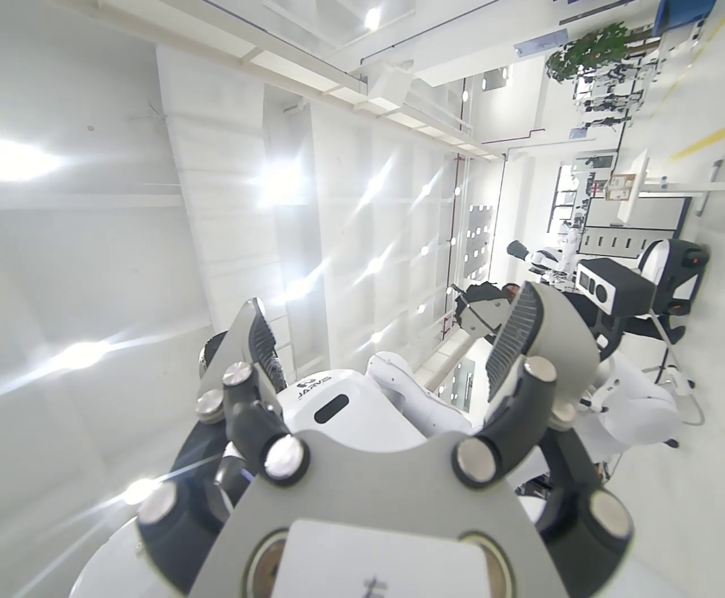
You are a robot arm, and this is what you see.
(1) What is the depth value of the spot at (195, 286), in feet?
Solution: 13.6 ft.
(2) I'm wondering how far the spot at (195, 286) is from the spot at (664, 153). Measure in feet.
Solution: 24.6 ft.
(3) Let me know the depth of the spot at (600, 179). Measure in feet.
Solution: 19.7 ft.
